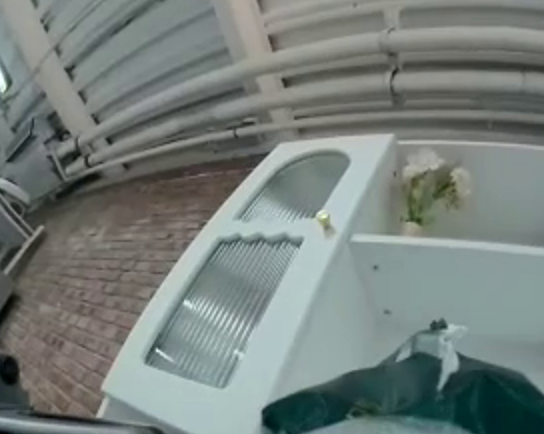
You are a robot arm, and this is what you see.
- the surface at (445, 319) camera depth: 457 mm
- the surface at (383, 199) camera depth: 571 mm
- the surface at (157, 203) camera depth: 1901 mm
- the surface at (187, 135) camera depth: 1990 mm
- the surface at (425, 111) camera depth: 1191 mm
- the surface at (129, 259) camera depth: 1520 mm
